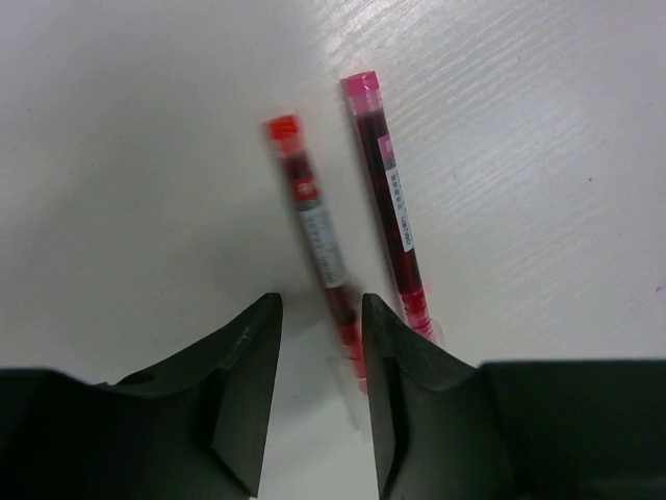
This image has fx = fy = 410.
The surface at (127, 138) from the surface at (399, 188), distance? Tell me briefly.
roughly 84 mm
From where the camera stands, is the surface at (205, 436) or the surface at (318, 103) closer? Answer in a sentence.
That's the surface at (205, 436).
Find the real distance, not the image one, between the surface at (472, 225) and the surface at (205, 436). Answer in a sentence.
It comes to 113 mm.
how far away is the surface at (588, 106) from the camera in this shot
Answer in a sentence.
The surface at (588, 106) sits about 134 mm away.
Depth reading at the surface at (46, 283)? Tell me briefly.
Somewhere near 133 mm.
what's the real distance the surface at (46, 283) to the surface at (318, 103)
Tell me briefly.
Approximately 107 mm.
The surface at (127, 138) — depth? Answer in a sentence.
That's 118 mm.
